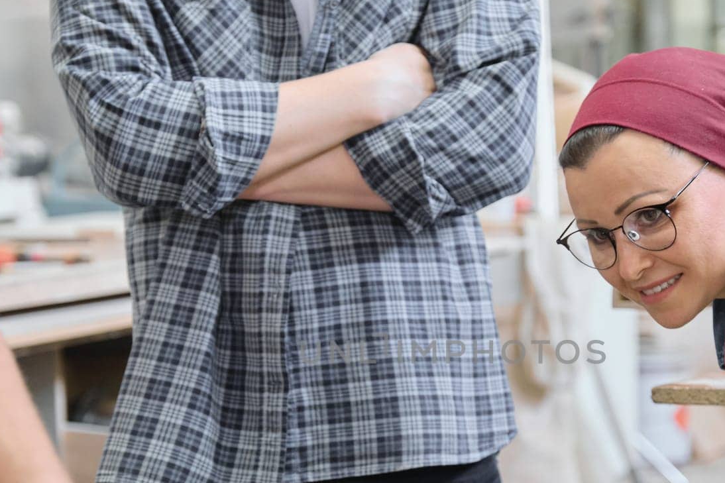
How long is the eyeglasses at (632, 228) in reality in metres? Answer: 0.15 meters
